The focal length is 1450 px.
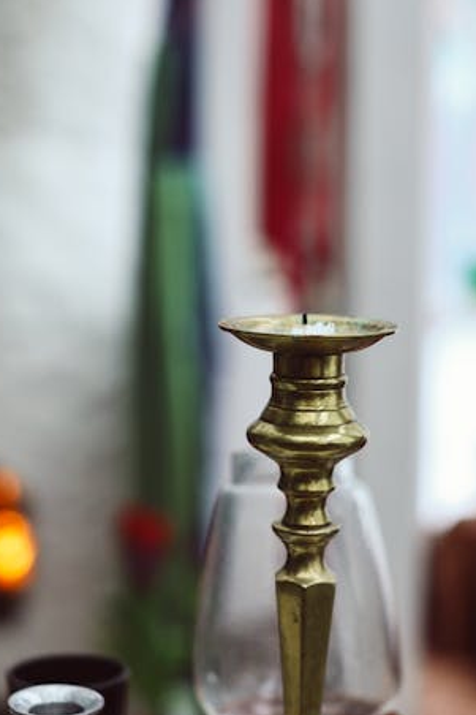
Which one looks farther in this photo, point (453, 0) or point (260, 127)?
point (453, 0)

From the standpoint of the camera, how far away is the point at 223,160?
8.02 feet

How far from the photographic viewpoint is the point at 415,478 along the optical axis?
7.16 feet

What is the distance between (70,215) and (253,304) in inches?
13.5

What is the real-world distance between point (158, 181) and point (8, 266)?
0.28m

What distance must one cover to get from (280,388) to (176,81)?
1711 mm

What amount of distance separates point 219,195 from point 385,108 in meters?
0.40

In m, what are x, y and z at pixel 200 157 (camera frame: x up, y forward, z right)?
(0.33, 2.42, -0.06)

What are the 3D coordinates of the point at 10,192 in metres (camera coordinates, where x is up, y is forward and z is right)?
(0.26, 2.35, -0.36)

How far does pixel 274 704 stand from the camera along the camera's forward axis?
37.0 inches

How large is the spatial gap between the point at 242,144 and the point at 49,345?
18.5 inches

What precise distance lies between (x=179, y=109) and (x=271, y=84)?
0.52 ft

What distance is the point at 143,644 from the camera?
94.1 inches

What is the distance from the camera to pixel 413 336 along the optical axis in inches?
85.0

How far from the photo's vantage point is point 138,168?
7.82 ft

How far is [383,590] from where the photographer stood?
36.6 inches

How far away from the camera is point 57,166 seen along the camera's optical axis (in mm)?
2364

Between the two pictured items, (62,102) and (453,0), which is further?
(453,0)

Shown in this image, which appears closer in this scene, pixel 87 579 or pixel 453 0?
pixel 87 579

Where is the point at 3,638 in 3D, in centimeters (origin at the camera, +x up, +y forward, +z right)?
(-46, 239, -38)

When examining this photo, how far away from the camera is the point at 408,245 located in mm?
2165
